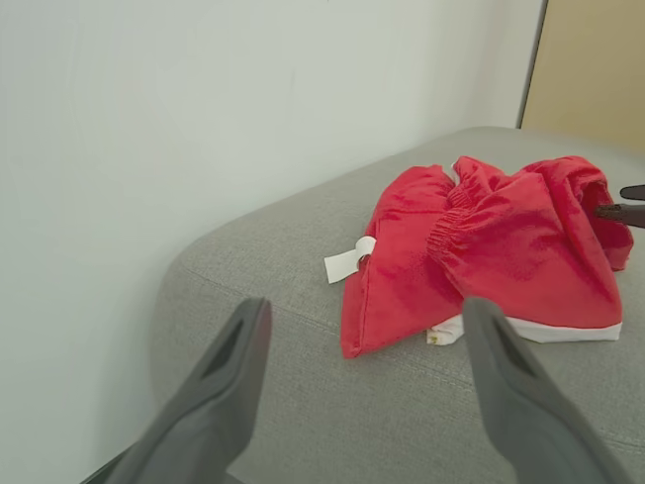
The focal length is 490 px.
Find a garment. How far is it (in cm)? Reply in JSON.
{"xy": [498, 237], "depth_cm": 37.4}
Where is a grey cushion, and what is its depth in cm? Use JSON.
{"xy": [370, 454], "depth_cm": 39.7}
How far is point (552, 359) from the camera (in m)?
0.370
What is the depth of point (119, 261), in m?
0.527
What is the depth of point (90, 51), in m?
0.429
